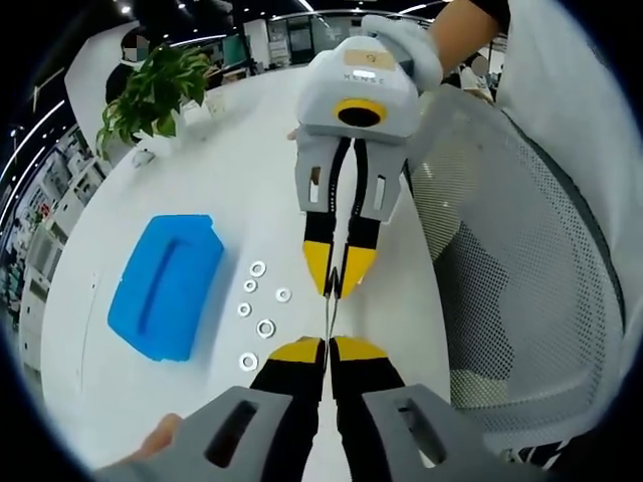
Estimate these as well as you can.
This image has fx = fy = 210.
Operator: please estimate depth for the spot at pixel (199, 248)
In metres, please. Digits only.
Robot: 0.24
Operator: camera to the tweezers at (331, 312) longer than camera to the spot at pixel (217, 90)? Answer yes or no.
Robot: No.
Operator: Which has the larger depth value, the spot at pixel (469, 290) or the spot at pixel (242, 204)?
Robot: spot at pixel (242, 204)
